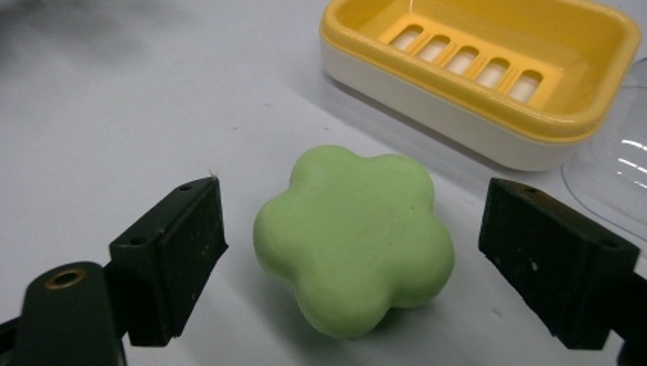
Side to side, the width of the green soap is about 2 inches.
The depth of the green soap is 4 inches.
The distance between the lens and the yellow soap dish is 7 inches.
